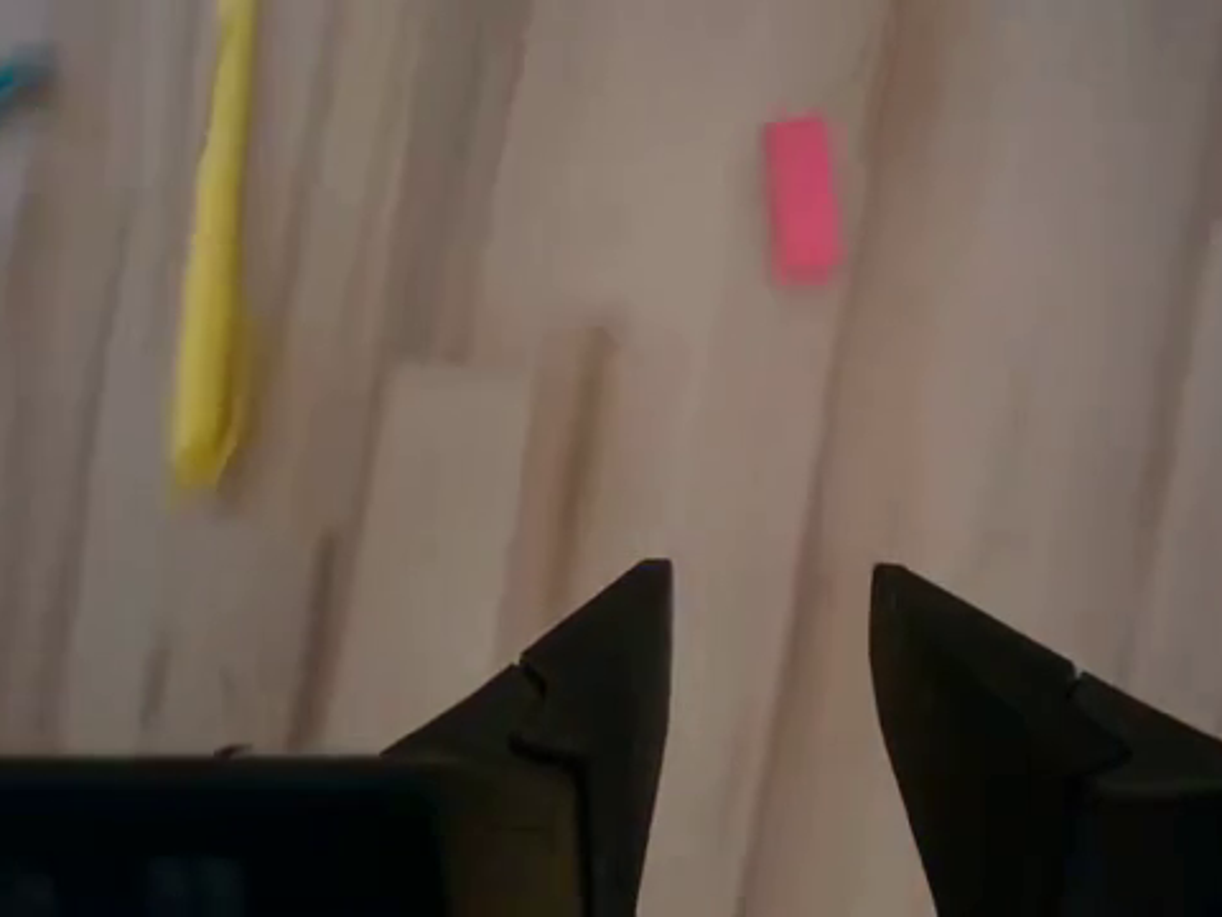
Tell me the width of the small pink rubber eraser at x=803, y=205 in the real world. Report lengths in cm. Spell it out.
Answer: Two centimetres.
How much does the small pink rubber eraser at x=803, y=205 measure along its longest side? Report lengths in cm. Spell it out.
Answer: Five centimetres.
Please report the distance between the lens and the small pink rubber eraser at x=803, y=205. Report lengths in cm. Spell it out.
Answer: Twenty-six centimetres.
